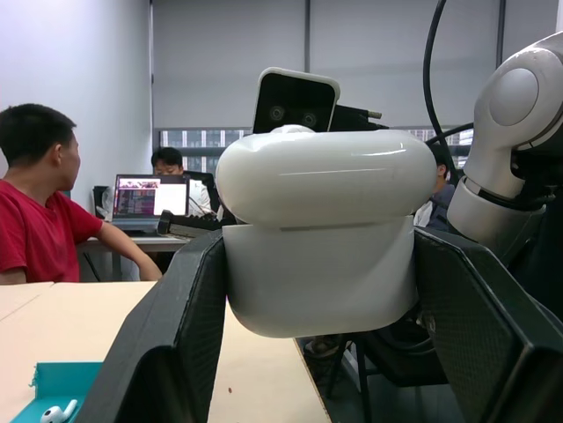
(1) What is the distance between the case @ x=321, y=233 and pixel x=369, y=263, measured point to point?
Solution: 1.5 centimetres.
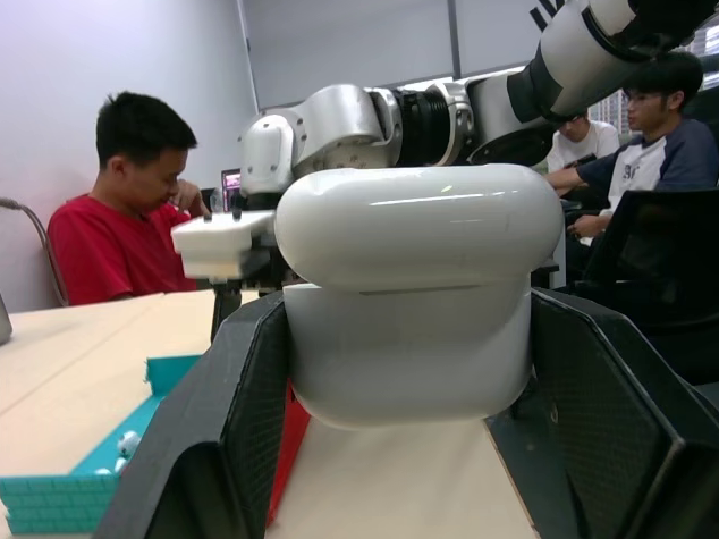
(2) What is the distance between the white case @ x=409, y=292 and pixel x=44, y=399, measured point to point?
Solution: 52.3 centimetres.
